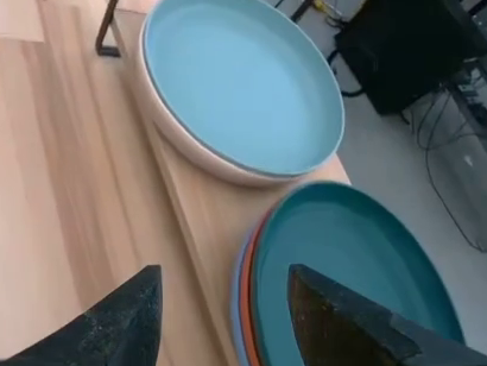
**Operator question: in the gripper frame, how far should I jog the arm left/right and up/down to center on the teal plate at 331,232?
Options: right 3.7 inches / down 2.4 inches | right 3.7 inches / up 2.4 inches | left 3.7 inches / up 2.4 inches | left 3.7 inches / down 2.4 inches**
right 3.7 inches / down 2.4 inches

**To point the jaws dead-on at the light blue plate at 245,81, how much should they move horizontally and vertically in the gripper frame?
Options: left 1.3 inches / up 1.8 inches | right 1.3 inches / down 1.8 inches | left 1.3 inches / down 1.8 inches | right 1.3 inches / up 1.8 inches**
right 1.3 inches / up 1.8 inches

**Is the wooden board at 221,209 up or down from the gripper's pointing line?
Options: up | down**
down

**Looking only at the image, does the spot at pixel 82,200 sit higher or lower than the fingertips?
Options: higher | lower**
higher

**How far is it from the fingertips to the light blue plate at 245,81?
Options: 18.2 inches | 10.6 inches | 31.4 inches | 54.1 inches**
10.6 inches

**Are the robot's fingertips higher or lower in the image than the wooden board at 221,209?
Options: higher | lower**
lower

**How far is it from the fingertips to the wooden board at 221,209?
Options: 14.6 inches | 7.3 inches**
7.3 inches

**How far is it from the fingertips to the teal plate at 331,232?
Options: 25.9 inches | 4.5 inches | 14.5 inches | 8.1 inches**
8.1 inches

